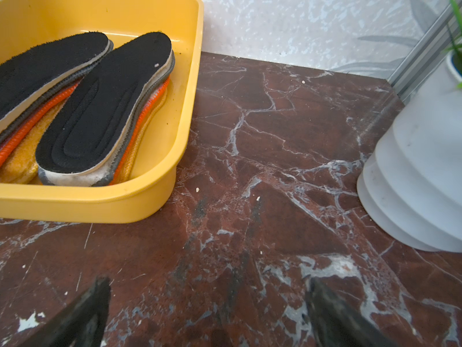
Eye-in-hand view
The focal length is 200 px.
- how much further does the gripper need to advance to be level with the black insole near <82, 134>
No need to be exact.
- About 11 centimeters.
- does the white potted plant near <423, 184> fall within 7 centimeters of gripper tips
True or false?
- False.
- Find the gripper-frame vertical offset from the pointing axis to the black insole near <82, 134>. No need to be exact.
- Up: 4 centimeters.
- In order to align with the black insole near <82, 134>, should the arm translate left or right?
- Left.
